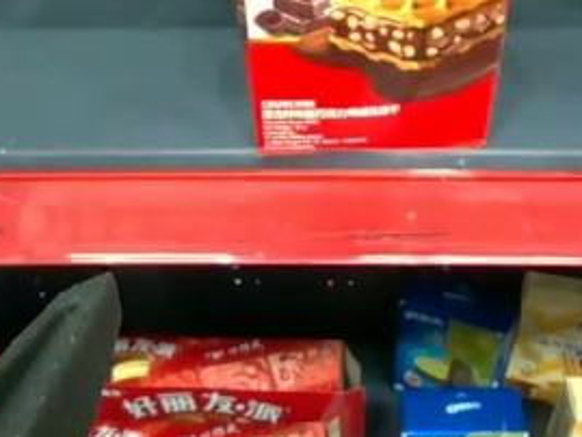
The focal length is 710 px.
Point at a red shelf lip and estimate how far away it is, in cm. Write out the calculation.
Location: (306, 219)
Edges: (417, 173), (417, 264)
Size in pixels = 264 − 173 = 91 px
True size ≈ 3.4 cm
Depth = focal length × true size / size in pixels = 710 × 3.4 / 91 = 26.5 cm
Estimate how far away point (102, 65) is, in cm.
31.1
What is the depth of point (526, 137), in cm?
27.0
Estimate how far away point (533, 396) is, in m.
0.615
